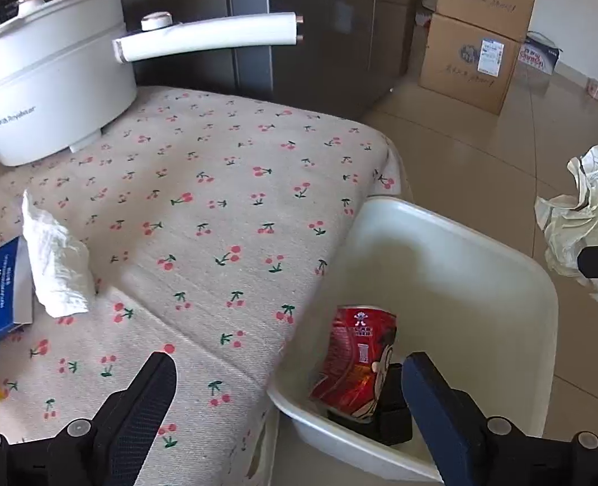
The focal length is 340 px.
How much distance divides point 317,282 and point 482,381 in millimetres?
302

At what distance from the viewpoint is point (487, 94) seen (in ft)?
3.52

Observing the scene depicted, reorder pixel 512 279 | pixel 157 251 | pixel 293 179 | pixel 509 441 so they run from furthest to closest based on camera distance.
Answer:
pixel 512 279, pixel 293 179, pixel 157 251, pixel 509 441

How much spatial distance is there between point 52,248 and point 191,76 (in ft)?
1.58

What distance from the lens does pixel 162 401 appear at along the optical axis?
0.09 m

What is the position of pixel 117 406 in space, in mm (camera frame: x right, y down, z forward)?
(-47, 42, 73)

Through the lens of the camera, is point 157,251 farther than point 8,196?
No

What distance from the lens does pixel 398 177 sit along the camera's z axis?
13.07 inches

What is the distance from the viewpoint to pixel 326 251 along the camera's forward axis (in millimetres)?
217

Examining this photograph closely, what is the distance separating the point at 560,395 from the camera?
43.1cm

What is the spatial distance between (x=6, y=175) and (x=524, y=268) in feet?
1.93

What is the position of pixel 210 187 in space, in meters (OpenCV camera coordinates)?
(-0.069, -0.044, 0.262)

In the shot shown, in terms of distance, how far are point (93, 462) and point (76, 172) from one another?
32.1cm

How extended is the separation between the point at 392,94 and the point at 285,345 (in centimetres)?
115.3

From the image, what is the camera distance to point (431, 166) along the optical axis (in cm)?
82.3

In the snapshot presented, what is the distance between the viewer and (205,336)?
17.4cm

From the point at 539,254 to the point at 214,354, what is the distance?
2.485ft

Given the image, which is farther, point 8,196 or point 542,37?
point 542,37

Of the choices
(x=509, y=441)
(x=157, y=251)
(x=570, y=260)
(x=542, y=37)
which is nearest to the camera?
(x=509, y=441)

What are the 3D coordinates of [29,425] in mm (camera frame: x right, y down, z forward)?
(-154, 101, 129)

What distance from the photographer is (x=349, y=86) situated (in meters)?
0.72

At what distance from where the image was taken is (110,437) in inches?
2.43

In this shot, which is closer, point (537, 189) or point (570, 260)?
point (570, 260)
